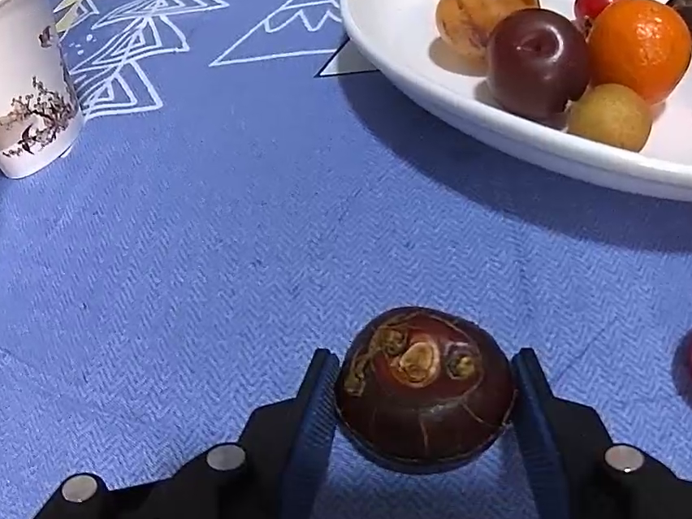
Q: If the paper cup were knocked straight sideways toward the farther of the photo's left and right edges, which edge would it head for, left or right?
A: right
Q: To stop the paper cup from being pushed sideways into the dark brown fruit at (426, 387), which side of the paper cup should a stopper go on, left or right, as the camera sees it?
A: right
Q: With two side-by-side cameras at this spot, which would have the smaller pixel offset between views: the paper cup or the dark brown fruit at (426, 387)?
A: the paper cup
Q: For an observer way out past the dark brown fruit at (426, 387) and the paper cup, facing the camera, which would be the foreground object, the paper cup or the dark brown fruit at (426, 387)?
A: the paper cup
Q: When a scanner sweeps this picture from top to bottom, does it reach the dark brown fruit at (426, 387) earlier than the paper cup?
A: no
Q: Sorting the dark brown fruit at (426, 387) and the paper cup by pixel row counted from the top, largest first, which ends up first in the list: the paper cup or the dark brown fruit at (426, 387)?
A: the dark brown fruit
